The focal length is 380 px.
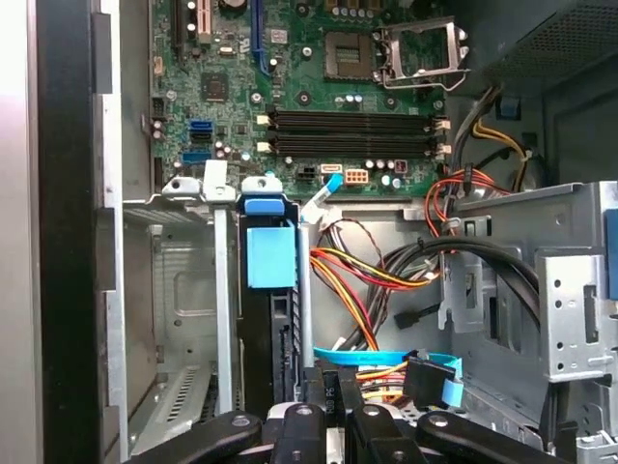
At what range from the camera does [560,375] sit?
183mm

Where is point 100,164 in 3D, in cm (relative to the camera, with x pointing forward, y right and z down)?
(14.6, -8.0, -2.8)

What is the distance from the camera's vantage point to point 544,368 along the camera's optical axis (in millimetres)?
186

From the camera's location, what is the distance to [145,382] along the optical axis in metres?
0.245

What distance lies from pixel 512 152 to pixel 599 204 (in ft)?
0.587

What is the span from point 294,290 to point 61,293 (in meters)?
0.091

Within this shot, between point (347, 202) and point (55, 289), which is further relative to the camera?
point (347, 202)

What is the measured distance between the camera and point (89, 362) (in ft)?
0.454

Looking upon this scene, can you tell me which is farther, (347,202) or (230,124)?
(347,202)

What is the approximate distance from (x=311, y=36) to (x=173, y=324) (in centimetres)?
26.2

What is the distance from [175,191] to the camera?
15.9cm

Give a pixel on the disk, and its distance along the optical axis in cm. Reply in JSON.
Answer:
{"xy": [267, 333], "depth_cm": 17.0}

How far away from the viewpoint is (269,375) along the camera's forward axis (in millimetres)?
169

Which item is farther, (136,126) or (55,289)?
(136,126)

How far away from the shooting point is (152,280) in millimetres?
300

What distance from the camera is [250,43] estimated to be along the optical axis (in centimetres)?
30.5

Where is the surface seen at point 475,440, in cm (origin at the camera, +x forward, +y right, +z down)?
(9.2, 4.1, 5.0)

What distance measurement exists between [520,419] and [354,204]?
192 mm
